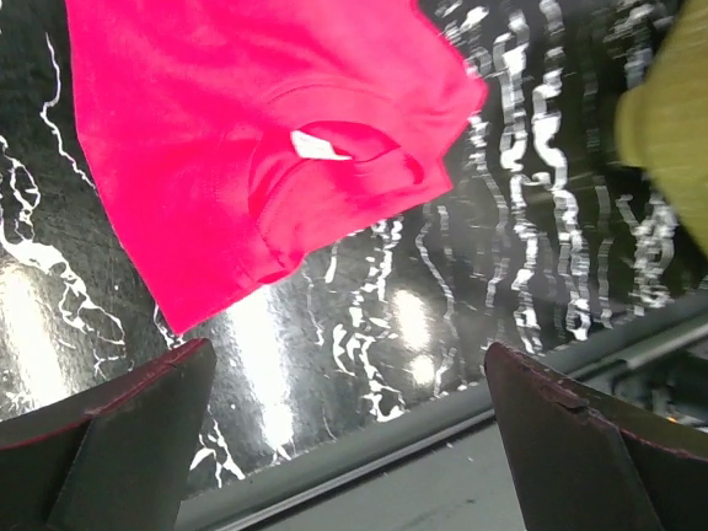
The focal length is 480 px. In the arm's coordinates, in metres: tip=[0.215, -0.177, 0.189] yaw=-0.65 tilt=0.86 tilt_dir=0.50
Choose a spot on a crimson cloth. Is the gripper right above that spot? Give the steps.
Crimson cloth: pixel (197, 84)
Spot straight below the gripper: (236, 296)
Error right in the image ~ -0.022 m
Error up in the image ~ 0.124 m
Image right, in the arm's axes = (cos(yaw), sin(yaw)) = (cos(-0.65), sin(-0.65)) = (0.796, -0.605)
Image up, in the arm's axes = (-sin(yaw), cos(yaw)) = (0.605, 0.796)
Move = error right * image right + error up * image up = -0.022 * (0.796, -0.605) + 0.124 * (0.605, 0.796) = (0.058, 0.112) m
Goal = tip + move = (0.215, -0.177) + (0.058, 0.112) = (0.273, -0.065) m
Length of the move = sqrt(0.058**2 + 0.112**2) = 0.126 m
Lined up (within 0.02 m)? 0.126 >= 0.02, so no
